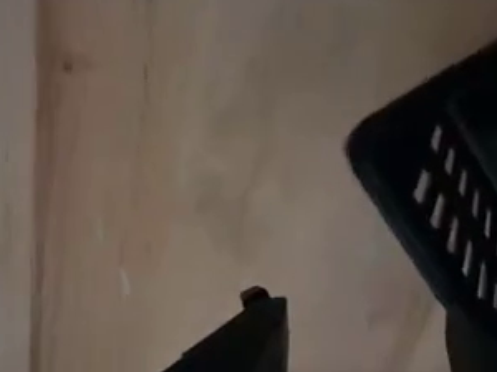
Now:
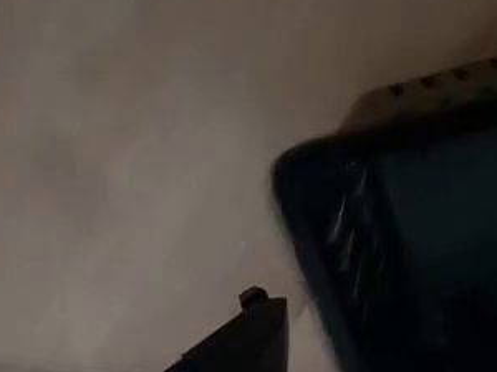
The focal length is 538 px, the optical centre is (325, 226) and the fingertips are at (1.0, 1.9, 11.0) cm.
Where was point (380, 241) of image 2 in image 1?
[481, 205]
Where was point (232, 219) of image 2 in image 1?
[363, 223]
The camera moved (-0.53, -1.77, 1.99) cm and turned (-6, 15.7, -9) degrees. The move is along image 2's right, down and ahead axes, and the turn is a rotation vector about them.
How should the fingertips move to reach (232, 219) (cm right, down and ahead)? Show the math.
Same point in image 1: (363, 223)
Lens distortion: small
With the camera's turn undone = (363, 223) rotated by (6, -15.7, 9) degrees = (219, 160)
Disparity in y = 160 - 219 = -59 px
Pixels from centre = 160 - 226 = -66 px
Depth = (focal length * move down - pixels from centre * move ahead) / disparity = (538 * (-1.77) - (-66) * 1.99) / (-59) = (-952.26 - (-131.34)) / (-59) = -820.92 / (-59) = 13.9 cm
Right of the camera = (x - centre x) * depth / focal length = (232 - 325) * 13.9 / 538 = -2.4 cm
Down from the camera = (y - centre y) * depth / focal length = (219 - 226) * 13.9 / 538 = -0.2 cm
Offset = (right, down, depth) - fingertips = (-2.4, -0.2, 13.9) - (1.0, 1.9, 11.0) = (-3.4, -2.1, 2.9) cm
Between the fingers? no
